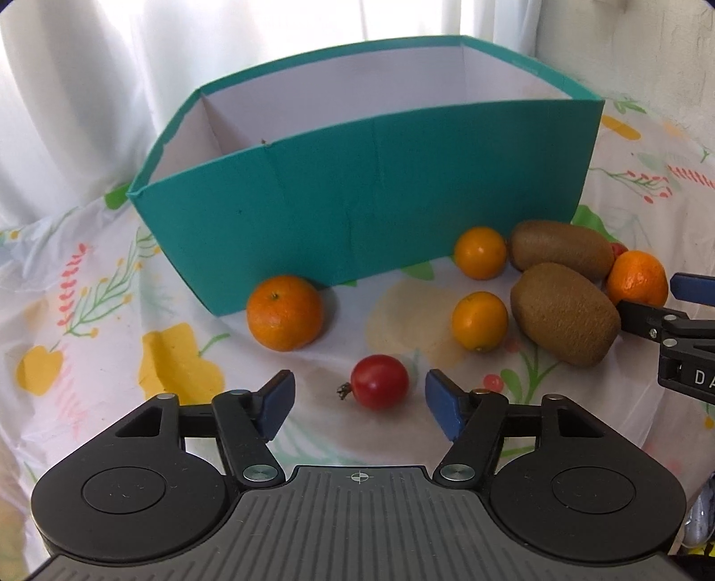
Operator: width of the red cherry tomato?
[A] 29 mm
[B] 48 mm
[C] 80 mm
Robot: A
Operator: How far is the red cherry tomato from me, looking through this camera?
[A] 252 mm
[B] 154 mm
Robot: B
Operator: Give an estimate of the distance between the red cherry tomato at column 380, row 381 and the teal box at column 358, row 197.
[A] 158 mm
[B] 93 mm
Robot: B
